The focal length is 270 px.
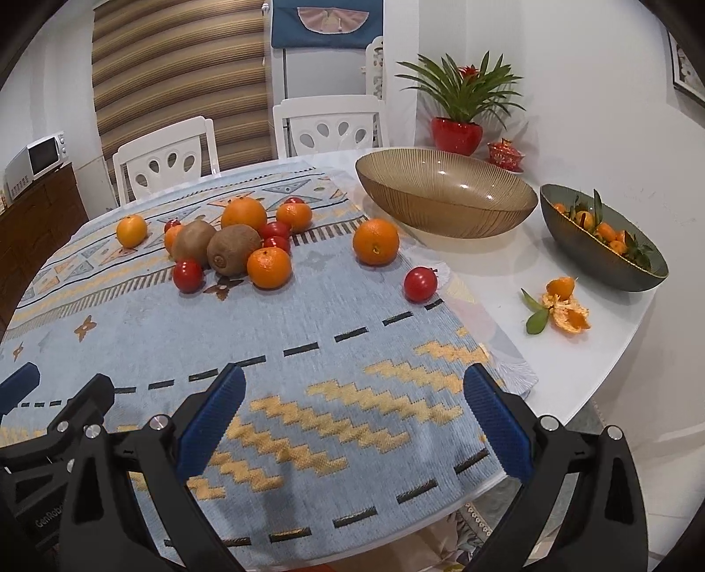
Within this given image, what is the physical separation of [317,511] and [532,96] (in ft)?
2.911

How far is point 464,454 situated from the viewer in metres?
0.136

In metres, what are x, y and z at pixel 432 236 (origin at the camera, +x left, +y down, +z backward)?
(-0.103, -0.070, -0.338)

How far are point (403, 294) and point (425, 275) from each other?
0.027m

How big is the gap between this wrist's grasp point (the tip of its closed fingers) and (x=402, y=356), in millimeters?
69

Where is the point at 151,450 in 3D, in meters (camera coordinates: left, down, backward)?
(0.054, 0.043, -0.048)

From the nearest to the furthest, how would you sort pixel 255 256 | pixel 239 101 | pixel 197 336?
pixel 197 336 → pixel 255 256 → pixel 239 101

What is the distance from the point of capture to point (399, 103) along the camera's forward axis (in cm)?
75.5

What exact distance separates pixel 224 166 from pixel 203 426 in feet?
6.533

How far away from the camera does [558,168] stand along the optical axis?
1.619 ft

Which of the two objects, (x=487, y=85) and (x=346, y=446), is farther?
(x=487, y=85)

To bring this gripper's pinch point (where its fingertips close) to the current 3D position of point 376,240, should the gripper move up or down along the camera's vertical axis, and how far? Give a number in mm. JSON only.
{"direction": "up", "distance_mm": 82}

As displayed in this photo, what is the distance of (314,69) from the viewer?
0.915 metres

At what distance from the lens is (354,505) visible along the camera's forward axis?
117 mm

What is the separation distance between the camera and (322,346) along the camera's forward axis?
0.196 m

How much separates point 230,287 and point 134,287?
142mm

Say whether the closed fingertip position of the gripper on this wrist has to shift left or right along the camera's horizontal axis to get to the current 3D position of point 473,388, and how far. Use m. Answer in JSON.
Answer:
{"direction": "right", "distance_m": 0.049}

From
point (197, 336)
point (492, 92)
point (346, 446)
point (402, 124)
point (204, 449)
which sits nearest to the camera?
point (204, 449)

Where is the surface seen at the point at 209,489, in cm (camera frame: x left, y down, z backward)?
(8.6, 11.9, -11.2)

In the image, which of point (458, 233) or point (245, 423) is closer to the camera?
point (245, 423)

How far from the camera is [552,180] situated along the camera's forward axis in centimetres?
52.7

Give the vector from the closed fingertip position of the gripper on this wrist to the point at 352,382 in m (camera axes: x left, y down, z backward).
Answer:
(0.001, 0.025, -0.044)

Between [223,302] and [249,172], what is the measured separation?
45.1 cm

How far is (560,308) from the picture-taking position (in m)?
0.215

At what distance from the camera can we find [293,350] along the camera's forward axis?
193 mm

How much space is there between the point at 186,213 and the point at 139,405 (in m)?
0.341

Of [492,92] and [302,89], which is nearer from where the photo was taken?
[492,92]
